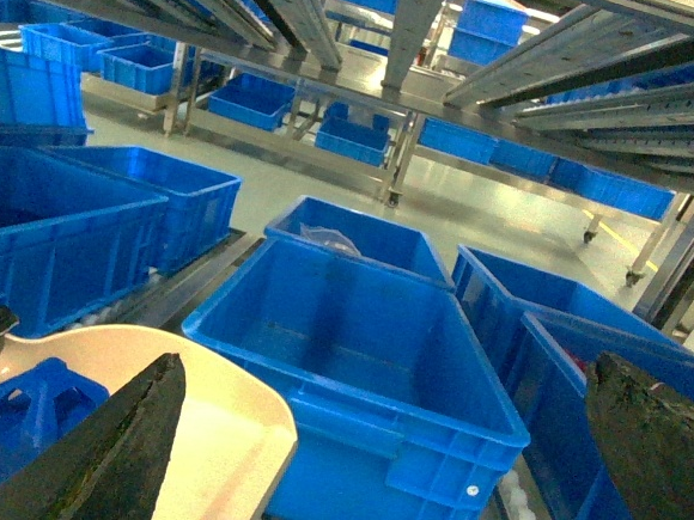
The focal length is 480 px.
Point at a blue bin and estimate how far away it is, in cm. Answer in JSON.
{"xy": [32, 409], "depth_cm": 20.0}
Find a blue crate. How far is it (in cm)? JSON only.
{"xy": [41, 236], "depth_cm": 54.9}
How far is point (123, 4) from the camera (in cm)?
104.3
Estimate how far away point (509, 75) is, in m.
0.606
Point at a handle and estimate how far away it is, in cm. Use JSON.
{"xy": [371, 433], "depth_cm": 38.9}
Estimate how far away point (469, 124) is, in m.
1.095
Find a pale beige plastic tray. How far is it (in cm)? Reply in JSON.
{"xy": [235, 442], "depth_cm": 30.6}
